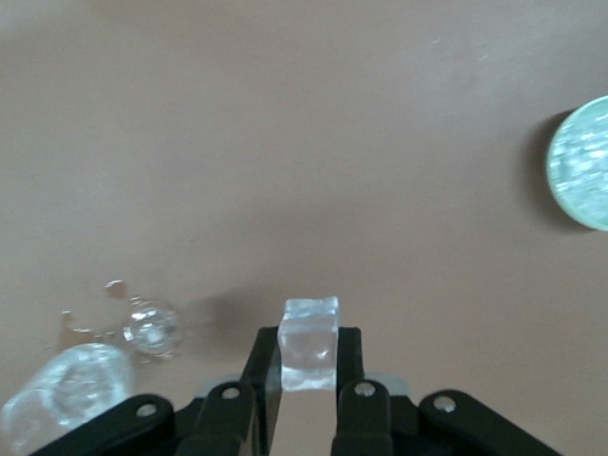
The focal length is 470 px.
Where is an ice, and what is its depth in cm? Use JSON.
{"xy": [308, 331], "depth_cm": 14.6}
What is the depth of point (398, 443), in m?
0.106
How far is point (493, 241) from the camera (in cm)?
52.6
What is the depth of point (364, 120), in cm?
52.4
